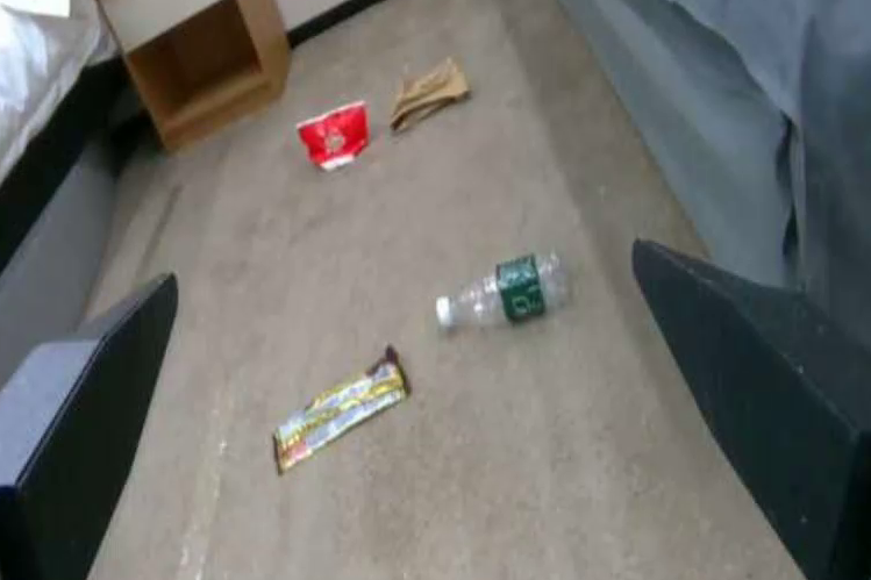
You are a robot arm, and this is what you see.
1. how long is the red-white packet
Probably 15.2 cm.
2. Is the yellow-black wrapper farther from the camera than the red-white packet, or is it the other way around?
The red-white packet sits farther back.
